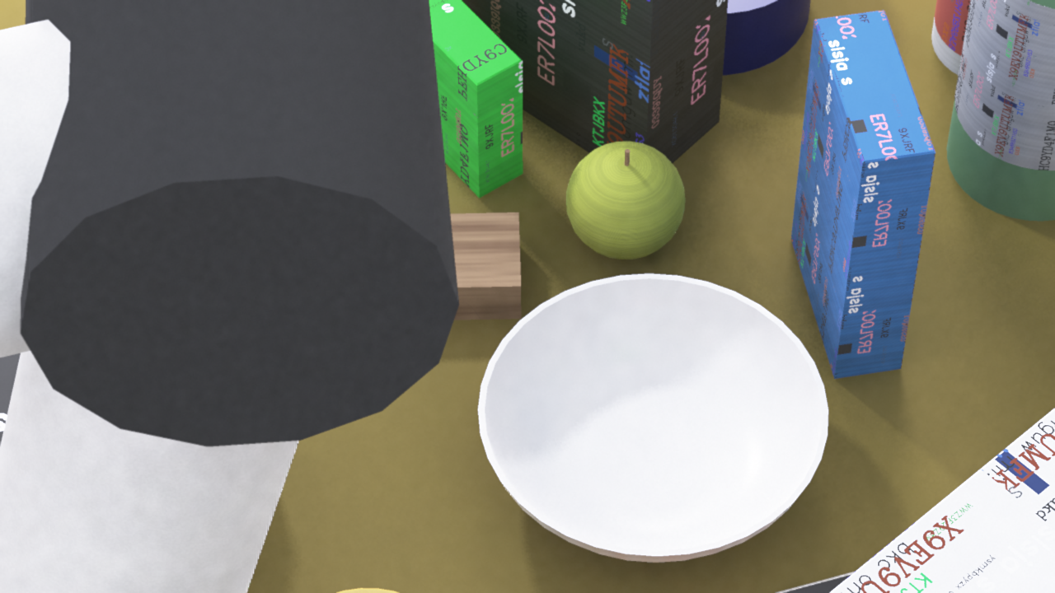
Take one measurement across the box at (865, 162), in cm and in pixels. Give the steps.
Actual span ≈ 18.7 cm
Endpoints: (843, 376), (882, 10)
Span in pixels = √((882 - 843)² + (376 - 10)²) = 368 px
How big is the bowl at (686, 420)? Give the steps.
Actual span ≈ 16.5 cm
Endpoints: (479, 406), (827, 430)
Span in pixels = √((827 - 479)² + (430 - 406)²) = 349 px
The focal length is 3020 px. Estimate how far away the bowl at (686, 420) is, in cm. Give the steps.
Distance = focal length × actual span / span in pixels = 3020 × 16.5 / 349 = 142.8 cm
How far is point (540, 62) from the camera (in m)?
1.565
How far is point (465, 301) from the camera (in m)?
1.507
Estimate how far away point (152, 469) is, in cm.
81.0
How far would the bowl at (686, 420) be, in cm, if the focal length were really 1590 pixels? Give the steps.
Distance = focal length × actual span / span in pixels = 1590 × 16.5 / 349 = 75.2 cm
